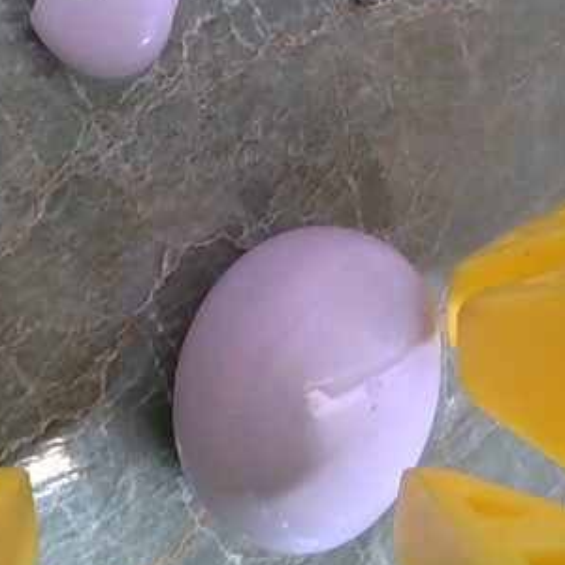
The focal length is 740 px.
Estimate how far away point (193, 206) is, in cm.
10.9
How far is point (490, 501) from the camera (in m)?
0.075
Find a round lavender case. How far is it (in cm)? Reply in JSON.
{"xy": [307, 377], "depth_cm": 10.1}
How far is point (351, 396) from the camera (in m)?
0.104
